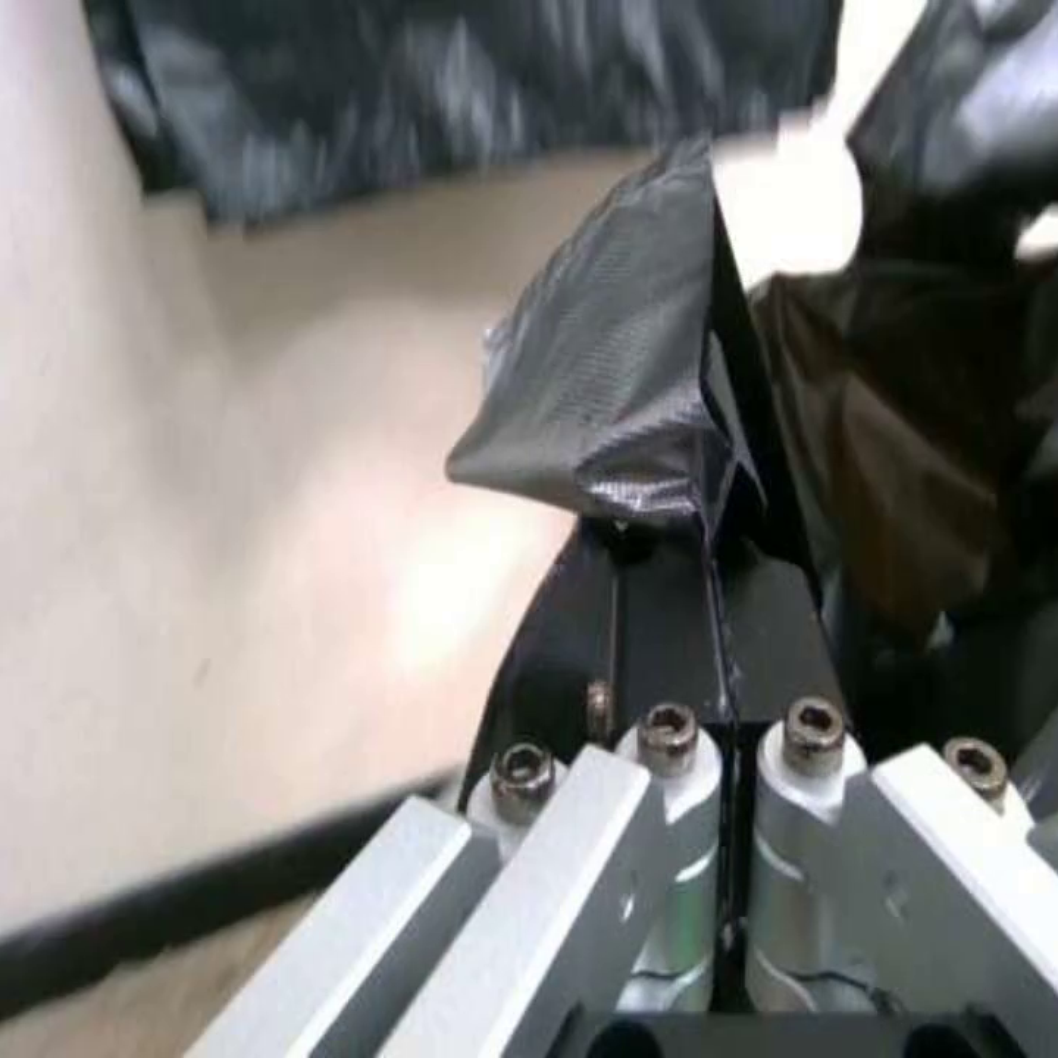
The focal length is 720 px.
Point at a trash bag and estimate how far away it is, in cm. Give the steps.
Pixel: (294, 105)
Edges: (116, 110), (783, 110)
Size in the image = 783 − 116 = 667 px
Actual size ≈ 26.3 cm
Distance = focal length × actual size ÷ size in the image = 720 × 26.3 ÷ 667 = 28.4 cm
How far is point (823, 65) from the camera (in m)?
0.307
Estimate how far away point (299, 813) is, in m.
0.492
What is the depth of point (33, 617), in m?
0.388
